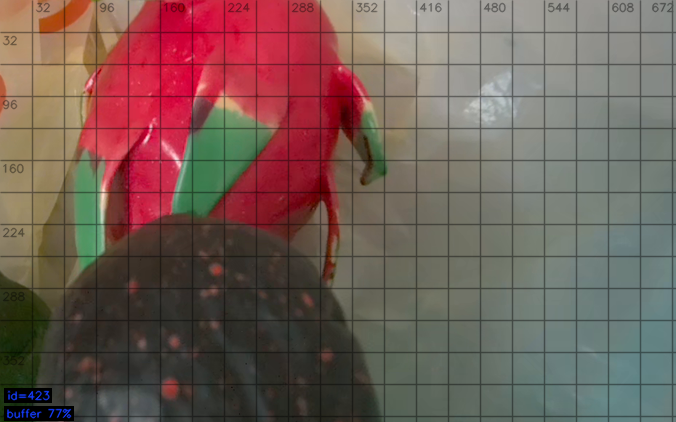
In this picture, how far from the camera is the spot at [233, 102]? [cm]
12.3
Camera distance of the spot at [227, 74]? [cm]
12.3
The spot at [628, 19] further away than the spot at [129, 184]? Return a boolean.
True
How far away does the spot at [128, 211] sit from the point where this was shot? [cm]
12.5
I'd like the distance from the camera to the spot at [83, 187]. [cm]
12.3
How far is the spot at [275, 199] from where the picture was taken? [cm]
14.0
